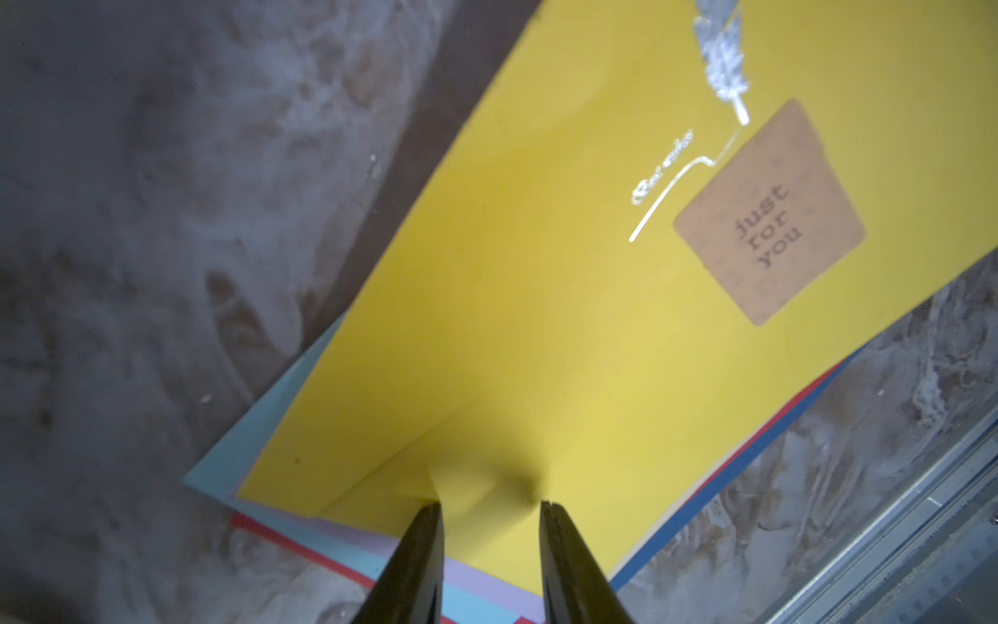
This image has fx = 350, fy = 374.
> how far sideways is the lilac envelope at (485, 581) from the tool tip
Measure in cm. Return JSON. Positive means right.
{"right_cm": -0.2}
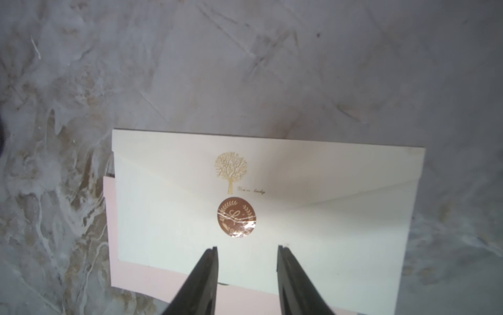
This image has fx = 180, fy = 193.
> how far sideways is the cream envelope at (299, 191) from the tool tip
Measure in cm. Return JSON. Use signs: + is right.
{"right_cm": 3.4}
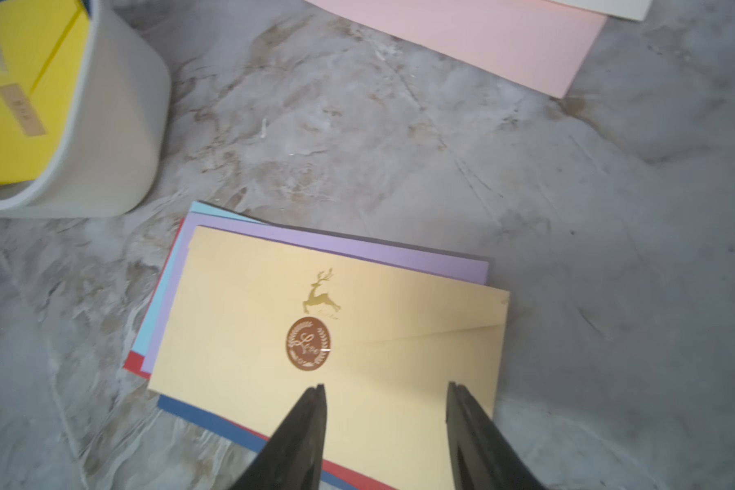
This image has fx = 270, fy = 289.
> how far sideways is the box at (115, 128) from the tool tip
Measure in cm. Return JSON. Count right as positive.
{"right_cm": -18.9}
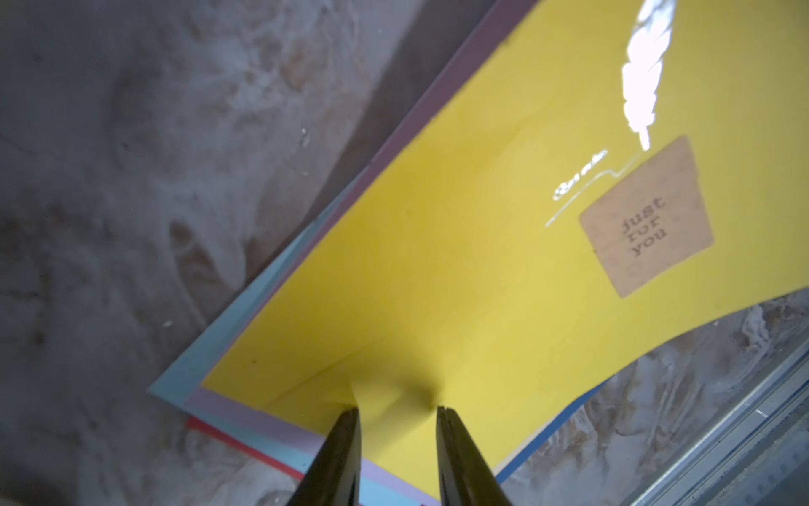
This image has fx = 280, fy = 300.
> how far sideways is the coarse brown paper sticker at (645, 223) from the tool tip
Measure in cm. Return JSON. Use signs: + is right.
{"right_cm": 7.6}
